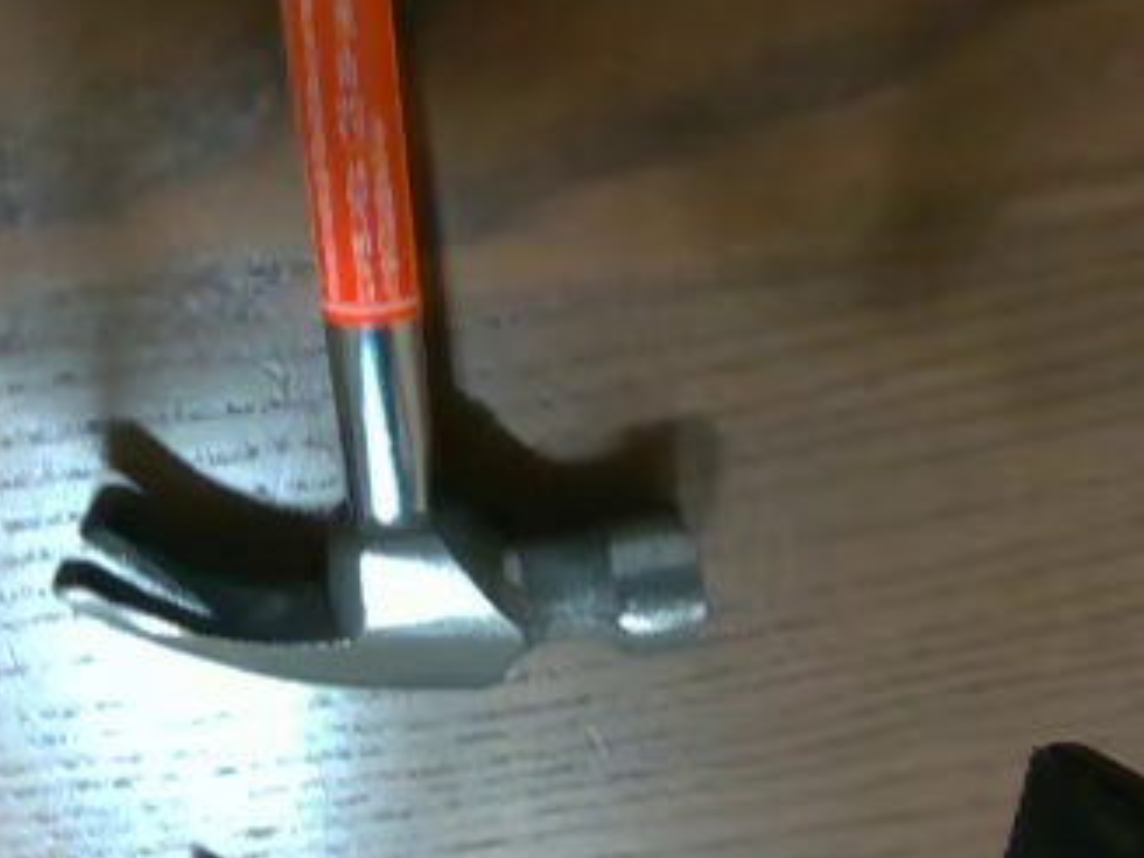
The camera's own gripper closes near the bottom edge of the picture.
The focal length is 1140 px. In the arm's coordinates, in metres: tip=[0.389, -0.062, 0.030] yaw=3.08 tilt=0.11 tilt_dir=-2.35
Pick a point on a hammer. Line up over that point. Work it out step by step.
Hammer: at (439, 600)
Spot straight below the gripper: (443, 658)
Gap right in the image ≈ 0.000 m
Gap up in the image ≈ 0.008 m
Image right, in the arm's axes = (cos(yaw), sin(yaw)) = (cos(3.08), sin(3.08)) = (-0.998, 0.062)
Image up, in the arm's axes = (-sin(yaw), cos(yaw)) = (-0.062, -0.998)
Move = gap right * image right + gap up * image up = 0.000 * (-0.998, 0.062) + 0.008 * (-0.062, -0.998) = (0.000, -0.008) m
New position = tip + move = (0.389, -0.062) + (0.000, -0.008) = (0.389, -0.070) m
Length of the move = sqrt(0.000^2 + (-0.008)^2) = 0.008 m
Lined up before moving (within 0.02 m)? 0.008 < 0.02, so yes
